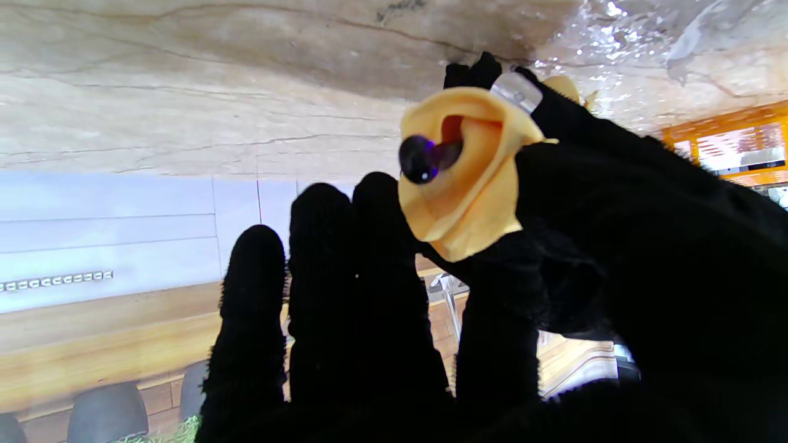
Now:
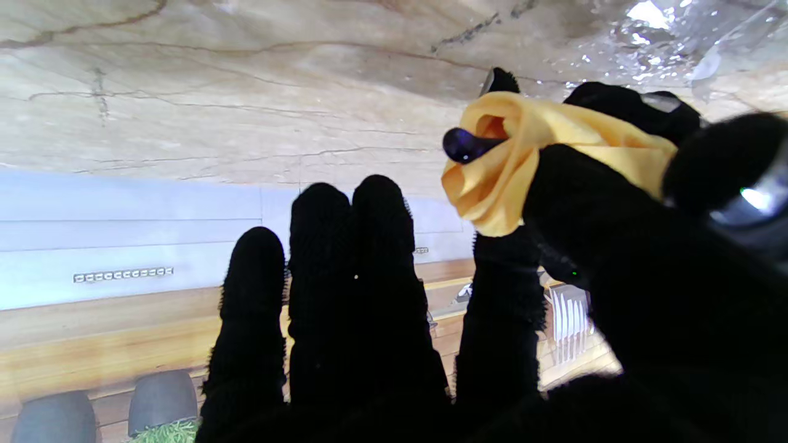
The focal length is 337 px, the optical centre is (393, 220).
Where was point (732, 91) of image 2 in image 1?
[708, 73]
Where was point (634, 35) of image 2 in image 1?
[609, 5]
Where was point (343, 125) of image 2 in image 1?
[289, 109]
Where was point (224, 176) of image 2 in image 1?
[165, 168]
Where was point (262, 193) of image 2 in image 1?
[214, 185]
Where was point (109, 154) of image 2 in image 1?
[17, 145]
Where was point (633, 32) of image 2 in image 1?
[609, 1]
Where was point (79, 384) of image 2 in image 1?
[7, 406]
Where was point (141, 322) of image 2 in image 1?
[77, 332]
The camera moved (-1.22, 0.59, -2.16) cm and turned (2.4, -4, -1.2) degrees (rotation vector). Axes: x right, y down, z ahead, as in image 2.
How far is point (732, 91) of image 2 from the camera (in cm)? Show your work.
Match in image 1: (708, 73)
Lens distortion: too large to triangulate
Depth ≈ 20.1 cm
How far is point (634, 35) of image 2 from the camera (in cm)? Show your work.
Match in image 1: (609, 5)
Lens distortion: small
With the camera's turn undone = (609, 5) rotated by (-2.4, 4, 1.2) degrees = (642, 19)
Disparity in y = 19 - 35 = -16 px
Pixels from centre = 19 - 220 = -201 px
Depth = (focal length * move down - pixels from centre * move ahead) / disparity = (337 * 0.59 - (-201) * (-2.16)) / (-16) = (198.83 - 434.16) / (-16) = -235.33 / (-16) = 14.7 cm
